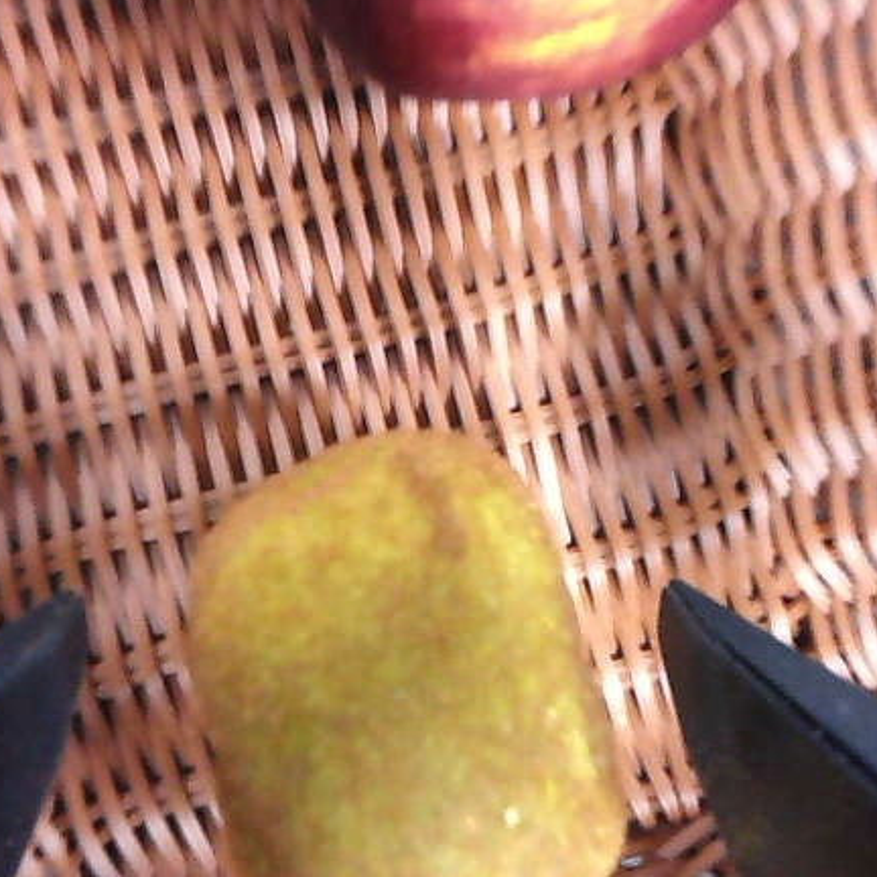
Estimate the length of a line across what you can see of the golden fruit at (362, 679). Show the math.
True size ≈ 4.8 cm
Opposite edges: (203, 709), (580, 639)
Size in the image = √((580 − 203)² + (709 − 639)²) = 383 px
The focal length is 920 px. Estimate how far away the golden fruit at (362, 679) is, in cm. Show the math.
Distance = focal length × true size / size in the image = 920 × 4.8 / 383 = 11.5 cm
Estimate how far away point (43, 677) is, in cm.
10.8
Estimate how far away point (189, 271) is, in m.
0.154
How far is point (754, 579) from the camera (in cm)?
15.8
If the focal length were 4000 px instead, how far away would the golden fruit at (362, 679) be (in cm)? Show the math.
Distance = focal length × true size / size in the image = 4000 × 4.8 / 383 = 50.1 cm
